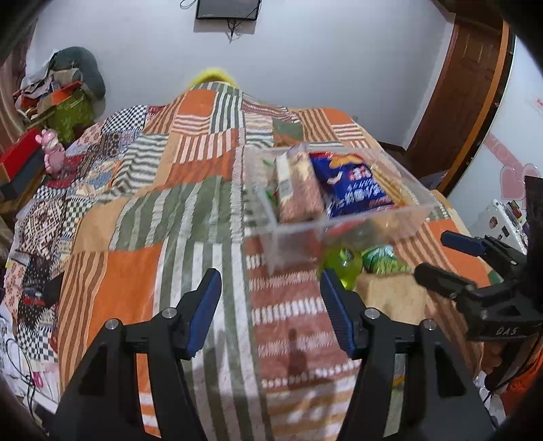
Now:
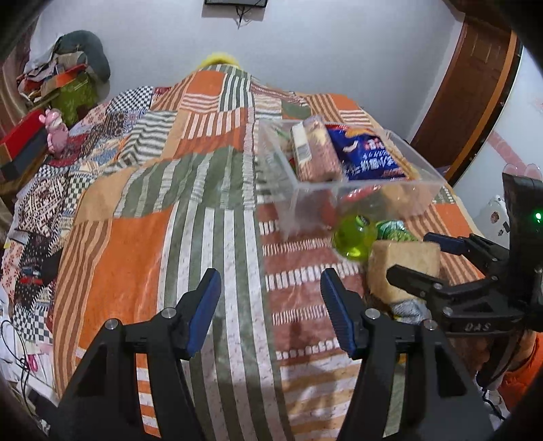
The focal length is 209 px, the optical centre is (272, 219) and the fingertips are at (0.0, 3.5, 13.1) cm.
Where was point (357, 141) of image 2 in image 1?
[342, 172]
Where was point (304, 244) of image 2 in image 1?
[290, 277]
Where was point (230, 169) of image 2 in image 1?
[218, 201]
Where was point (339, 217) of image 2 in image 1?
[325, 249]
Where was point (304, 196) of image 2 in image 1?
[286, 234]
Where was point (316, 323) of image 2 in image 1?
[299, 355]
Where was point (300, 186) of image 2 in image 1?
[279, 228]
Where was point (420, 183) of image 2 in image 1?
[409, 209]
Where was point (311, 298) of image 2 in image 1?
[295, 331]
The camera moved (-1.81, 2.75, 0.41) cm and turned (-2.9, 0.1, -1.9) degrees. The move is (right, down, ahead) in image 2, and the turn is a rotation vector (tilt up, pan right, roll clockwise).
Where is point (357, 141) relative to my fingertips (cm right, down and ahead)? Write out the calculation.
Match in image 1: (342, 172)
Lens distortion: too large to triangulate
Estimated depth ≈ 21.0 cm
Right of the camera ≈ 9.7 cm
Down from the camera ≈ -8.8 cm
Offset = (right, down, depth) − fingertips = (9.7, -8.8, 21.0) − (0.0, 3.5, 13.1) = (9.7, -12.3, 7.9) cm
Between the fingers? no
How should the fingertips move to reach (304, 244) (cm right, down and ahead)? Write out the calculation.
Match in image 1: (290, 277)
Lens distortion: too large to triangulate
Estimated depth ≈ 22.6 cm
Right of the camera = (x − centre x) × depth / focal length = (304 − 272) × 22.6 / 209 = 3.5 cm
Down from the camera = (y − centre y) × depth / focal length = (244 − 219) × 22.6 / 209 = 2.7 cm
Offset = (right, down, depth) − fingertips = (3.5, 2.7, 22.6) − (0.0, 3.5, 13.1) = (3.5, -0.8, 9.5) cm
Between the fingers? no
